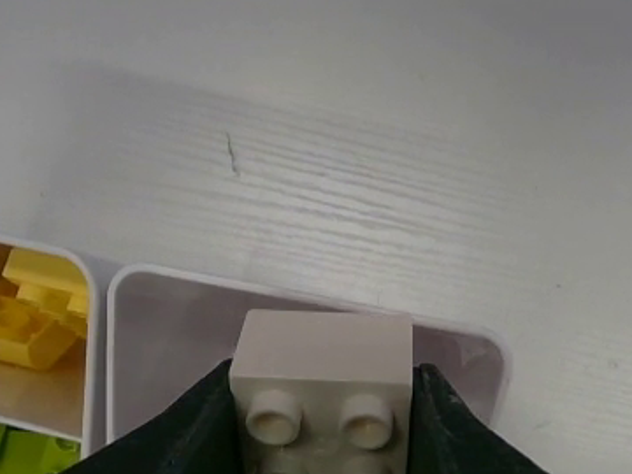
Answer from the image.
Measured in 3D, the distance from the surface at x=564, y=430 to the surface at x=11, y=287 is 23.2 cm.
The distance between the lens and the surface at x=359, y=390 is 12.2 cm.
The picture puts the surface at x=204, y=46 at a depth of 31.0 cm.
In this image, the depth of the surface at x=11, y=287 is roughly 27.8 cm.
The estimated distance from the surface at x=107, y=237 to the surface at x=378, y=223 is 11.7 cm.
